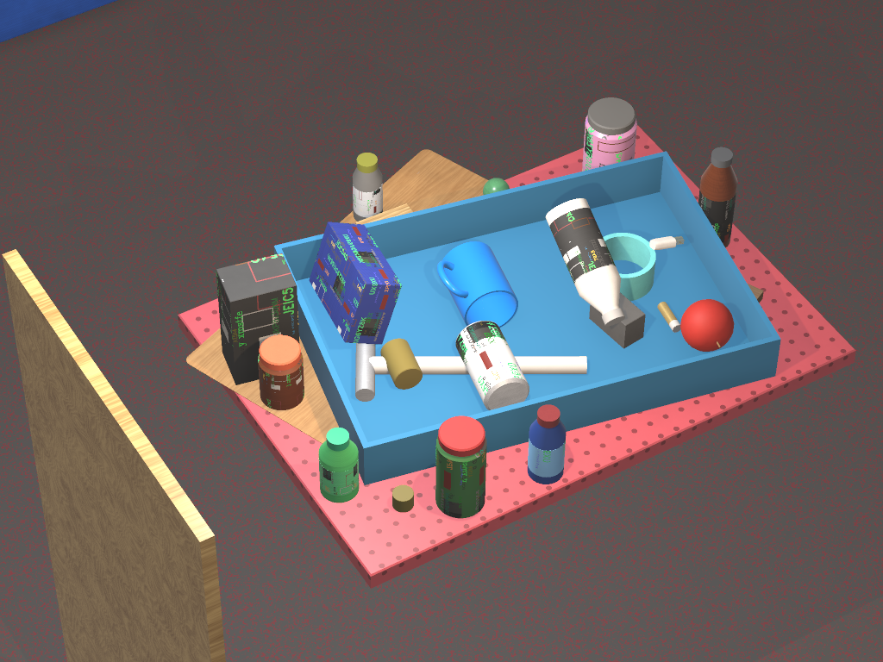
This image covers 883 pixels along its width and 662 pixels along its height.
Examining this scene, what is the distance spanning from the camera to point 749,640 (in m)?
4.26

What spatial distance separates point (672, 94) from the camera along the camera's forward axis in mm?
5183

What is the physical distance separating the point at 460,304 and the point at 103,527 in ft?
1.90

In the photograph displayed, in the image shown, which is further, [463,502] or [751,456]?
[751,456]

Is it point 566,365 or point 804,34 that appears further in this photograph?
point 804,34

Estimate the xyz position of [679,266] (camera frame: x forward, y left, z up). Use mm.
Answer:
(3775, -342, 92)

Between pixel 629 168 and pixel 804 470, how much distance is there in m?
0.91

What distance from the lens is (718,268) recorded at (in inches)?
146.51

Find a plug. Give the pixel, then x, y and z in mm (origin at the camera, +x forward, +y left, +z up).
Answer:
(666, 242), at (3726, -319, 126)

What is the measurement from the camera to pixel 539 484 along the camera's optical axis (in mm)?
3496

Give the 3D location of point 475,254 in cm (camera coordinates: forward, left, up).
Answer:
(367.5, -4.8, 10.7)

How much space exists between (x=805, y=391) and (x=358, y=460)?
1.41 m

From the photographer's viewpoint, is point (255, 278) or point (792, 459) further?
point (792, 459)

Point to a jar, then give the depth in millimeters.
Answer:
(281, 372), 3523 millimeters

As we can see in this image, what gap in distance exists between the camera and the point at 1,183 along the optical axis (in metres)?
4.99

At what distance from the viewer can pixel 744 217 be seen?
4.94 metres

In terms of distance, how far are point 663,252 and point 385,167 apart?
132.4 cm

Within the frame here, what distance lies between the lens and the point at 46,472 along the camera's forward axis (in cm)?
373.0

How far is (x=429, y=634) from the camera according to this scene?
4267mm
